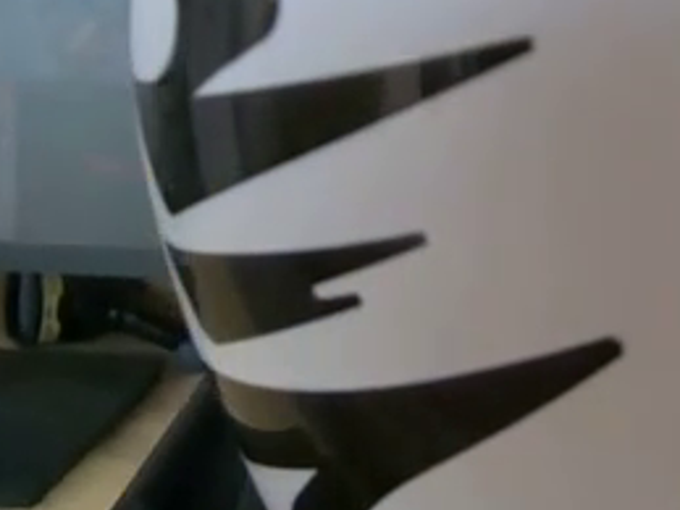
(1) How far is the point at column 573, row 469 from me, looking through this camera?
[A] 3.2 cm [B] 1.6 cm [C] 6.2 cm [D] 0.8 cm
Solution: C
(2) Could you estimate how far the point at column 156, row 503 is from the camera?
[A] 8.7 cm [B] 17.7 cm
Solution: A
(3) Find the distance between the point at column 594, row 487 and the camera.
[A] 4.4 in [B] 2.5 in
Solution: B
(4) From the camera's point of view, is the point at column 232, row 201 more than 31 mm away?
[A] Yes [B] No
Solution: A
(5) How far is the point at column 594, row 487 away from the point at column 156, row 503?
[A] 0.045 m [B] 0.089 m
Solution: A
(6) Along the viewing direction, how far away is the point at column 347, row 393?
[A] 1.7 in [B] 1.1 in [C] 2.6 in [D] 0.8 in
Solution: C
